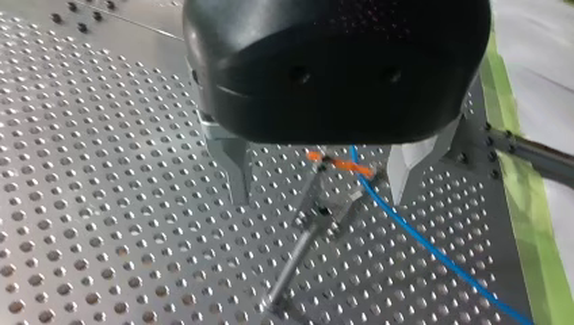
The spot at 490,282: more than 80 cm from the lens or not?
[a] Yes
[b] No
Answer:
b
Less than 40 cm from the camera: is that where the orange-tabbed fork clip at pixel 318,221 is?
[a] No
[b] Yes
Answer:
b
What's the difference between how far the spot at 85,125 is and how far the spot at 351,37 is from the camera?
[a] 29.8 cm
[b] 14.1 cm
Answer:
a
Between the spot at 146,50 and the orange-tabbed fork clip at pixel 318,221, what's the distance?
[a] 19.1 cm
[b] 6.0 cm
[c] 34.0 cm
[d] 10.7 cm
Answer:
c
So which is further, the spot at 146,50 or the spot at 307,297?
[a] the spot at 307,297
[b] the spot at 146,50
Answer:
b
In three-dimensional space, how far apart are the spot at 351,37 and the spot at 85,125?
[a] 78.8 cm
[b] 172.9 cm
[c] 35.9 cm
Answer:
c
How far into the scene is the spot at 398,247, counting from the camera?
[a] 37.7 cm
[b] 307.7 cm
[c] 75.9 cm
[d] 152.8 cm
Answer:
a
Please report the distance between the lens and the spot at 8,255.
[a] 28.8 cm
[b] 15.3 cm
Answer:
a
